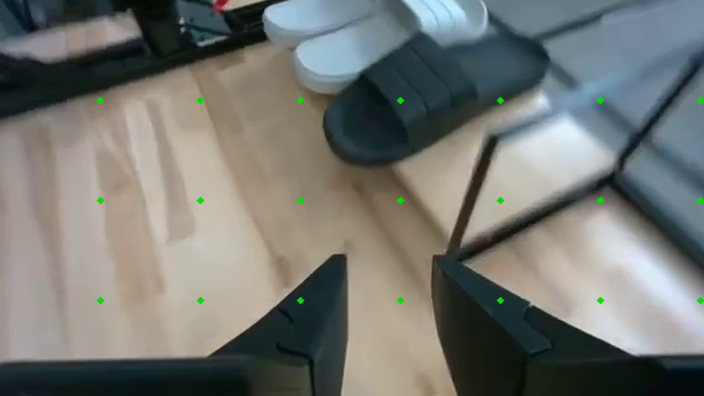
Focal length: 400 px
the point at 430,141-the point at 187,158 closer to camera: The point at 430,141.
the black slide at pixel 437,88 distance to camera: 36.6 cm.
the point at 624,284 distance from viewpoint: 36.0 cm.
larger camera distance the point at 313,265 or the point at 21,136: The point at 21,136.
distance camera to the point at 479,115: 41.6 cm.
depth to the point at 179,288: 38.0 cm.
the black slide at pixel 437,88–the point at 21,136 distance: 51.0 cm.
